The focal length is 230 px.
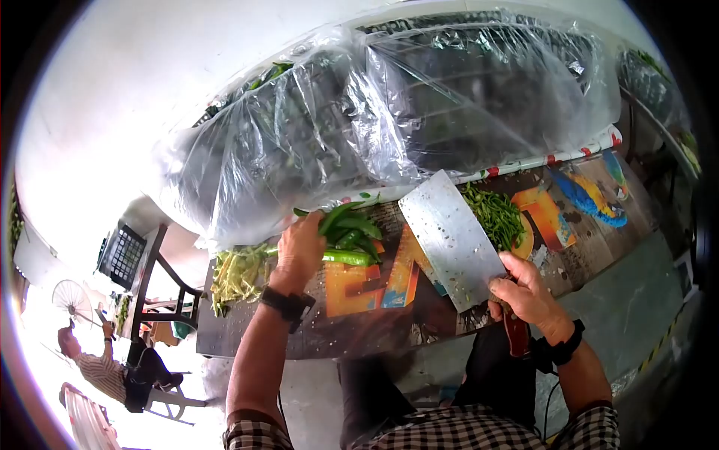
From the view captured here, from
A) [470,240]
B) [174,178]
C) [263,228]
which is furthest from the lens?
[263,228]

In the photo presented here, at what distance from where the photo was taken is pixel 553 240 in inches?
11.01

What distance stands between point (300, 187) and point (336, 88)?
0.218 m

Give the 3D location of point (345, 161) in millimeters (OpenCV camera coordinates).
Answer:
(-26, -144, 453)

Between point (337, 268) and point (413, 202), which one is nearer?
point (413, 202)

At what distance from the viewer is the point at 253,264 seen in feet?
1.546

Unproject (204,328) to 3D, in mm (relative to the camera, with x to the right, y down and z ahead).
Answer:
(-376, 234, 431)

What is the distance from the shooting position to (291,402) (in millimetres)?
901

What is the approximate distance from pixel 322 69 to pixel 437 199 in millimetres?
255

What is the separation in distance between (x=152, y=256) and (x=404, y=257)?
1.271 meters

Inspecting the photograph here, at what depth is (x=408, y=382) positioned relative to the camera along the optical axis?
833mm

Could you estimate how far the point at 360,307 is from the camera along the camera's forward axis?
348 millimetres

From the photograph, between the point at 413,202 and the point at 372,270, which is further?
the point at 372,270

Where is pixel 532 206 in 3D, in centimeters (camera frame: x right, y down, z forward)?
(31.0, -4.7, 32.4)

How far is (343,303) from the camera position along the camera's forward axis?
0.362 meters

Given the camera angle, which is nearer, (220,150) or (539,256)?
(539,256)

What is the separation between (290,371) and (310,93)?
4.009 feet

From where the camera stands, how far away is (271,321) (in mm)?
260

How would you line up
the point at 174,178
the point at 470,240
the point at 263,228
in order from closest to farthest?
the point at 470,240
the point at 174,178
the point at 263,228

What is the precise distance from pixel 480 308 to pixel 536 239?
15.4 cm

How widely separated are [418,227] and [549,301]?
8.11 inches

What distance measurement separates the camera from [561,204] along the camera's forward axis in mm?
301

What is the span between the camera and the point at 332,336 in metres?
0.337
